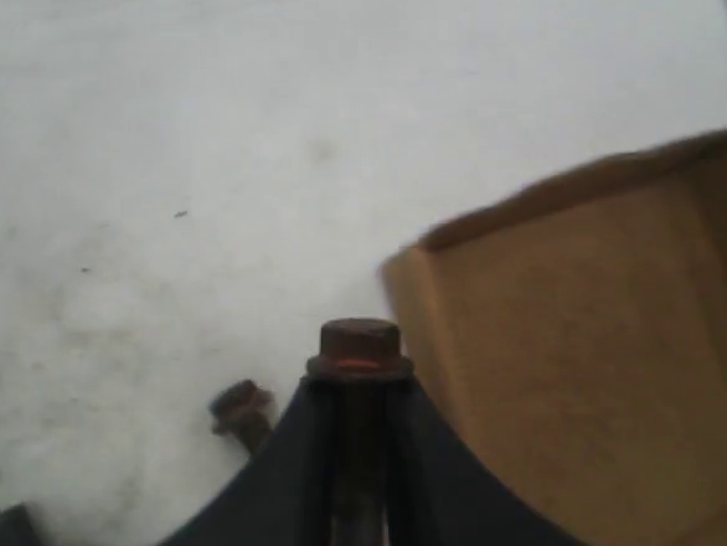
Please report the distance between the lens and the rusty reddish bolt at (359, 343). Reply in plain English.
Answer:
About 105 millimetres.
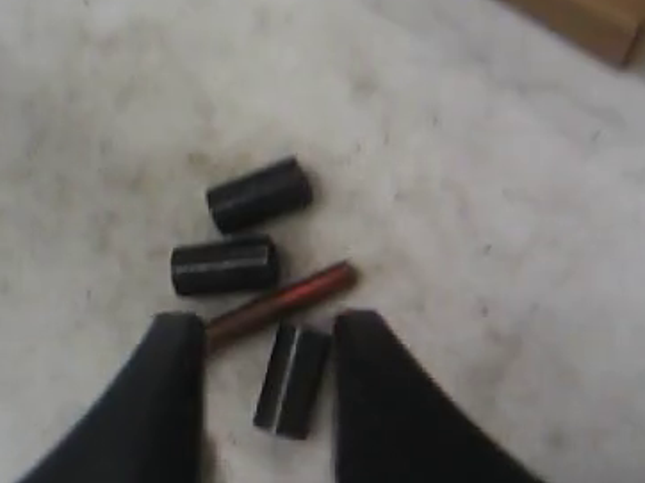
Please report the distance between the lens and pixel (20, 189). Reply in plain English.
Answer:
About 323 millimetres.
